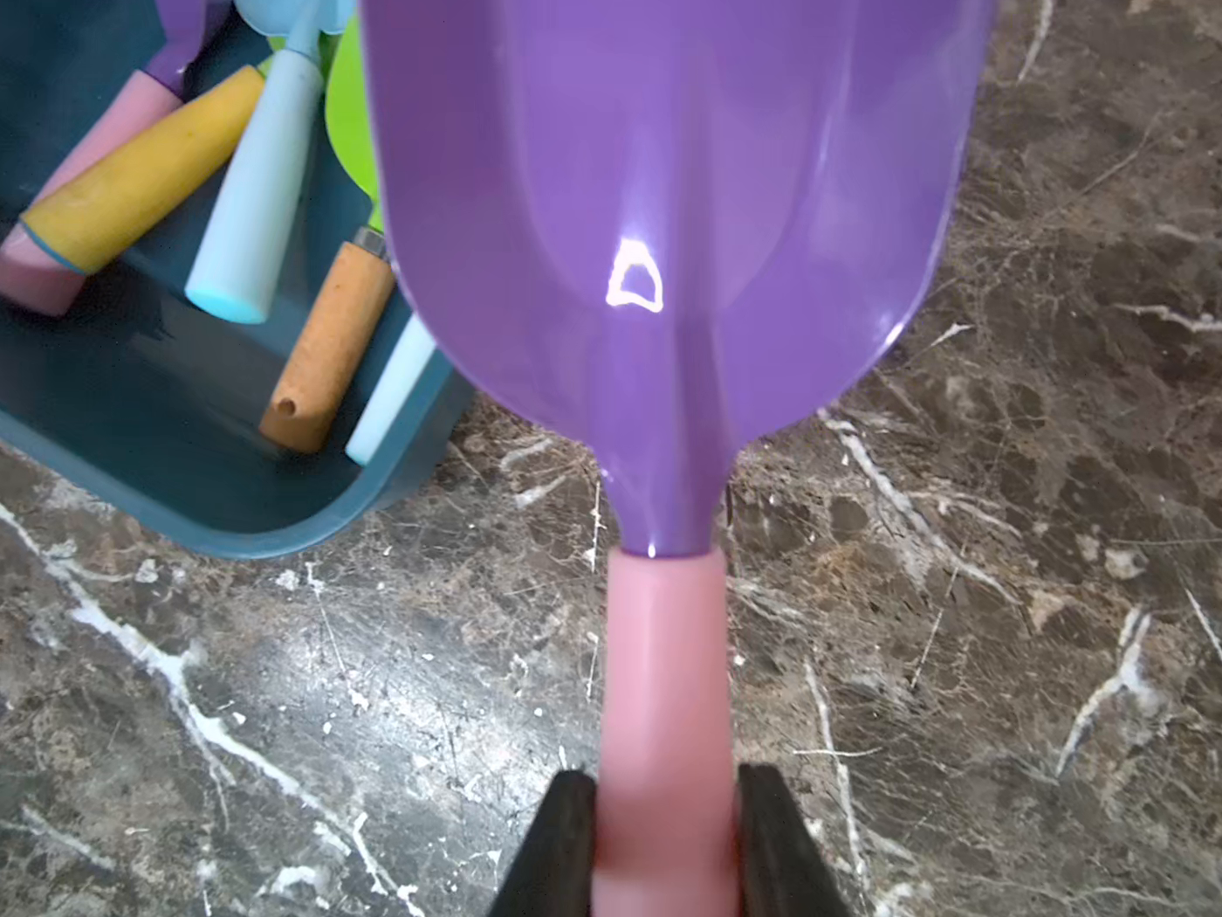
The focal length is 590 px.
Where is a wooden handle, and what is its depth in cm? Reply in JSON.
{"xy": [359, 284], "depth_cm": 23.2}
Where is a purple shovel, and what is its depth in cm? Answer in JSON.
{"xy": [21, 273], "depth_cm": 22.6}
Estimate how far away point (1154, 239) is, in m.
0.244
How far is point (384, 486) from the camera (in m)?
0.179
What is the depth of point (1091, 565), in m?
0.238
